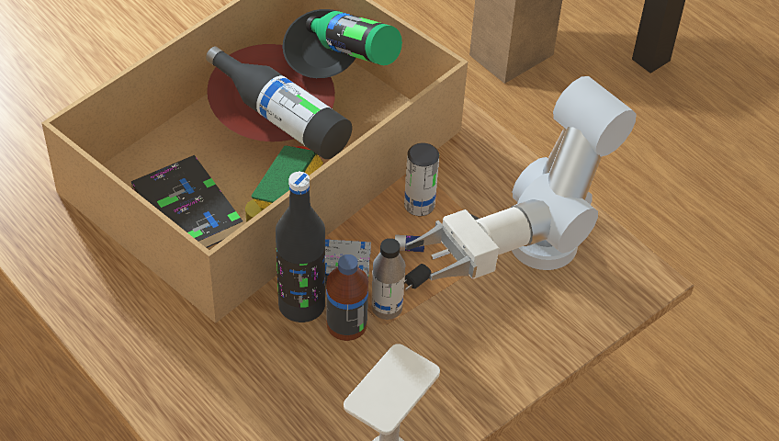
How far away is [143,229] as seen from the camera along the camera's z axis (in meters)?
2.261

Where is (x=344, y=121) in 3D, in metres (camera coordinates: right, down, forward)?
(-0.075, -0.162, 2.332)

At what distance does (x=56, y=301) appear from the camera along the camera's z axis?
2.289 m

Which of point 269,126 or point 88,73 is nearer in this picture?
point 269,126

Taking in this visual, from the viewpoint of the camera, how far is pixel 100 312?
227.7 cm

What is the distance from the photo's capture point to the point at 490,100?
379.0 centimetres

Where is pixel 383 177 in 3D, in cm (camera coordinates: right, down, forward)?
(-1.0, -7.3, 243.8)

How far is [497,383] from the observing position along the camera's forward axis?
2.215 m

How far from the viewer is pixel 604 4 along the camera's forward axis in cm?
405.9

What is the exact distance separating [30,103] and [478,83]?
1.547 m

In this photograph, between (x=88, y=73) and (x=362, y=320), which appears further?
(x=88, y=73)

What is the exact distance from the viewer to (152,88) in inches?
97.21

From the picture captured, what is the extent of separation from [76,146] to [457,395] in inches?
28.58

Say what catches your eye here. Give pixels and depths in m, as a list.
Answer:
- bottle (347,299): 2.177 m

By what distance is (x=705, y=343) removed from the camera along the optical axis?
3.297 meters

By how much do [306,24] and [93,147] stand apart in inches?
17.15

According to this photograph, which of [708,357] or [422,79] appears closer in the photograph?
[422,79]

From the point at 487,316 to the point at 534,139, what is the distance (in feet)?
4.816
